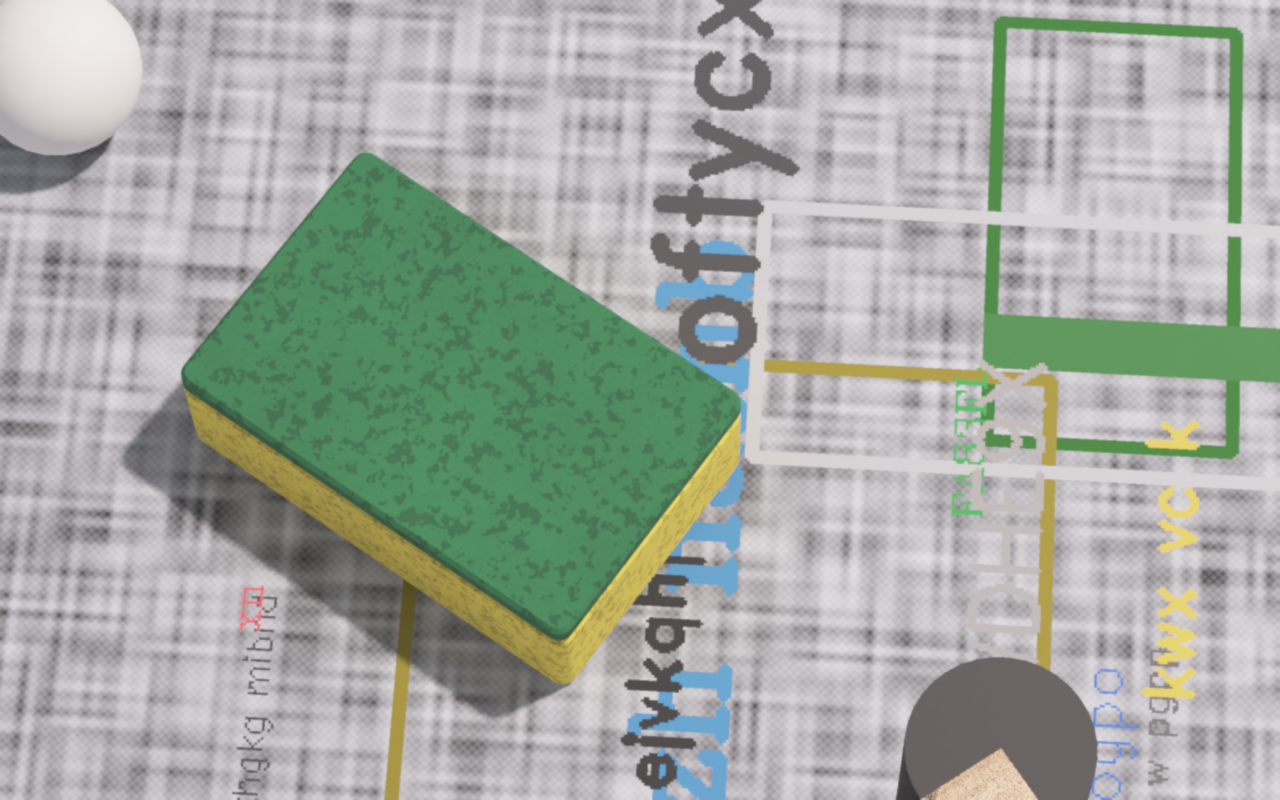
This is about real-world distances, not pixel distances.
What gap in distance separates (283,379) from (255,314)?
0.017 metres

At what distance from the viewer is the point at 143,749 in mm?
978

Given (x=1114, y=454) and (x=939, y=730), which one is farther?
(x=1114, y=454)

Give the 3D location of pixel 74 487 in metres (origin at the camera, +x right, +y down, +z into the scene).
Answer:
(-0.129, 0.020, 1.002)

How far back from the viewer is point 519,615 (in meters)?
0.954

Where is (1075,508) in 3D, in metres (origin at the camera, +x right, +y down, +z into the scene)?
(0.099, 0.025, 0.997)

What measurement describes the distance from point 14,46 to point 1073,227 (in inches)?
9.80

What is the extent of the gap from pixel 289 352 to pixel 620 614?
0.095 metres

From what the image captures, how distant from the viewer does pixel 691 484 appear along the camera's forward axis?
0.970 m

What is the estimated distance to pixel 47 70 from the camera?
3.283ft

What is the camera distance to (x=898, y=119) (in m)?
1.035

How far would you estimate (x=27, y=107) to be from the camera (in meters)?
1.004

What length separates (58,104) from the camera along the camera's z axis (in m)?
1.003

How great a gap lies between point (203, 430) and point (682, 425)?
112 mm

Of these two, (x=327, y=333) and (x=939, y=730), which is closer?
(x=939, y=730)

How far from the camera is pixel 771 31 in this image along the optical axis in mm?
1045
